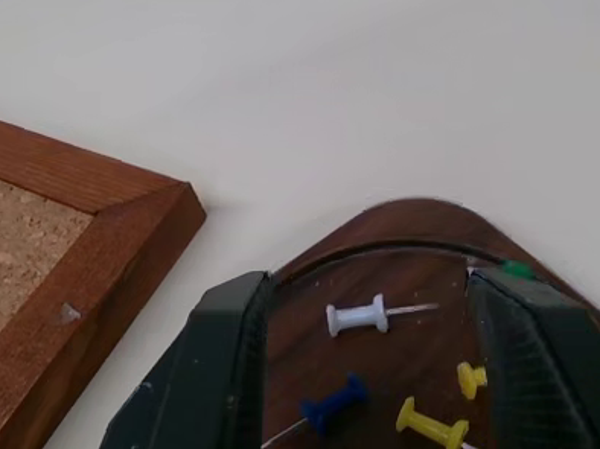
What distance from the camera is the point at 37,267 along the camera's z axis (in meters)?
0.159

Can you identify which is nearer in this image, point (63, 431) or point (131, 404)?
point (131, 404)

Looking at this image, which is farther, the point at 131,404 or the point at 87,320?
the point at 87,320

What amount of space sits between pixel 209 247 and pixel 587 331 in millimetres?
109

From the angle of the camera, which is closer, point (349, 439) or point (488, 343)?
point (488, 343)

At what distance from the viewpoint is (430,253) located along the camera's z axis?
14.5 centimetres

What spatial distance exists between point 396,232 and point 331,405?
0.047 m

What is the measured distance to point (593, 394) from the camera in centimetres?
6.3

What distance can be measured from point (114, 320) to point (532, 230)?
0.107m

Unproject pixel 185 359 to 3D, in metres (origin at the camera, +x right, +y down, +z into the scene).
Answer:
(-0.014, 0.016, 0.072)

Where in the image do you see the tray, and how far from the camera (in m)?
(416, 222), 0.151 m

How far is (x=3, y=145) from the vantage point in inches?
7.52

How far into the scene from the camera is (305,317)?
141mm

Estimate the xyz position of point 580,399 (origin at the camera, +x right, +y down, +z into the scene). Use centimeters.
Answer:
(3.0, 1.9, 6.3)

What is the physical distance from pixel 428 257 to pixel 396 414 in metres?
0.039

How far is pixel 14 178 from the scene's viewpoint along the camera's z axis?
0.181 metres

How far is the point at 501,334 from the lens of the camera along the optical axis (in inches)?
3.50

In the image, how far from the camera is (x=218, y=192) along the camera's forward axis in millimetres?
174
